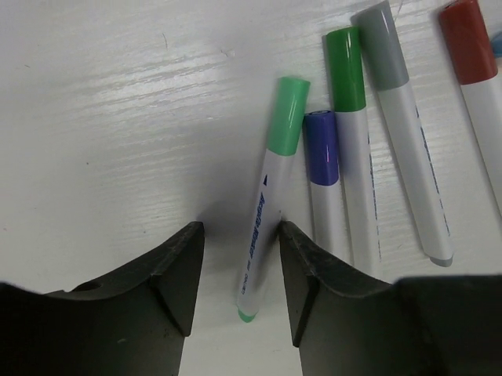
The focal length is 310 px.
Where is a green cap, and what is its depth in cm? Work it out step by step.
Position in the image: (293, 89)
Endpoints: (280, 154), (296, 77)
Apparent span = sqrt((296 - 280)^2 + (154 - 77)^2) = 79 px
Physical span: about 3.1 cm
Distance from the camera = focal length * physical span / apparent span = 310 * 3.1 / 79 = 12.2 cm
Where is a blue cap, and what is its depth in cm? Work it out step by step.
Position in the image: (319, 121)
Endpoints: (319, 111), (325, 185)
Apparent span = sqrt((325 - 319)^2 + (185 - 111)^2) = 74 px
Physical span: about 3.2 cm
Distance from the camera = focal length * physical span / apparent span = 310 * 3.2 / 74 = 13.4 cm
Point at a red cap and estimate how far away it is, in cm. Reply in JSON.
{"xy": [460, 19], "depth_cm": 11.1}
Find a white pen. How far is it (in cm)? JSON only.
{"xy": [380, 45], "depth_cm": 11.4}
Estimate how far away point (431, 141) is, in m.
0.134
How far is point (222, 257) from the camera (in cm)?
15.7
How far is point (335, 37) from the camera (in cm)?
11.5
